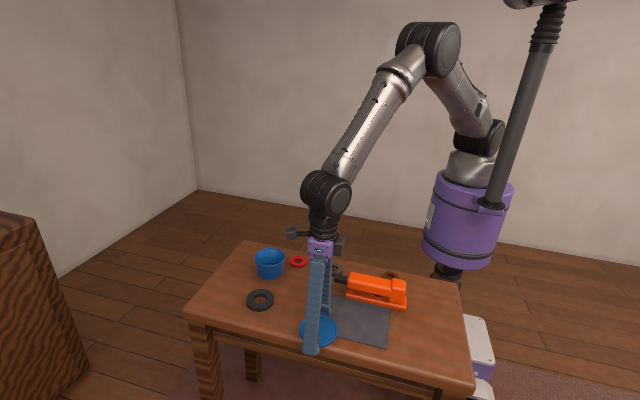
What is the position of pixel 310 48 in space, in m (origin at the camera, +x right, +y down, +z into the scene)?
(-0.077, -1.233, 2.601)

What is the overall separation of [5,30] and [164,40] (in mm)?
1189

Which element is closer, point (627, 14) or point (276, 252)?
point (276, 252)

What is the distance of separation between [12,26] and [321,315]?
215.0 centimetres

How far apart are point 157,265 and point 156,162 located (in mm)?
996

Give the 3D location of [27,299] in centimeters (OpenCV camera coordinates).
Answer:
(-111.6, 37.9, 121.9)

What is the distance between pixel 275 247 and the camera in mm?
1241

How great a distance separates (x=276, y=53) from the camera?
2.686m

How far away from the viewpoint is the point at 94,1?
6.739 feet

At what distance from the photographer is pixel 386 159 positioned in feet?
9.244

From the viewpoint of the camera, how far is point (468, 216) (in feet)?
3.949

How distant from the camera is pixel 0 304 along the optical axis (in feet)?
3.717

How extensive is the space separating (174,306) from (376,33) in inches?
93.79

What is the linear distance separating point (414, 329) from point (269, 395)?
94.4cm

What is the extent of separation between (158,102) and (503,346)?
10.127 feet

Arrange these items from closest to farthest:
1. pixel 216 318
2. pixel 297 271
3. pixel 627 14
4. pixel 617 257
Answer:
pixel 216 318 < pixel 297 271 < pixel 627 14 < pixel 617 257

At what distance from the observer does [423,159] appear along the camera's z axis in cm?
273.5

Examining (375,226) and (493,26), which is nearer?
(493,26)

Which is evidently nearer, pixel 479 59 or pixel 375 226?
pixel 479 59

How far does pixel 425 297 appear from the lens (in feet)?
3.405

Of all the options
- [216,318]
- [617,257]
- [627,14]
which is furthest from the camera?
[617,257]

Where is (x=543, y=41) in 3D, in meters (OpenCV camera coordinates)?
(0.597, -0.423, 0.854)

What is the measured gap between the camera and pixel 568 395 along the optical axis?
1583 millimetres
